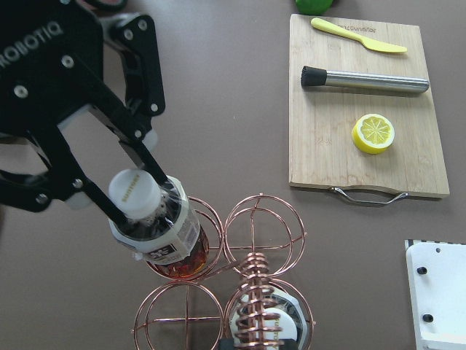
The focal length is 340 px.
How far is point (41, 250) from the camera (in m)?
0.46
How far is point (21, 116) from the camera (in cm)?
17.0
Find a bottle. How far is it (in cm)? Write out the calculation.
Pixel: (165, 236)
Edges: (119, 242), (189, 207)
Apparent size = sqrt((189 - 119)^2 + (242 - 207)^2) = 78 px
Actual size: about 5.8 cm
Distance from the camera = focal length * actual size / apparent size = 340 * 5.8 / 78 = 25.3 cm
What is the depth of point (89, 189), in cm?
20.3
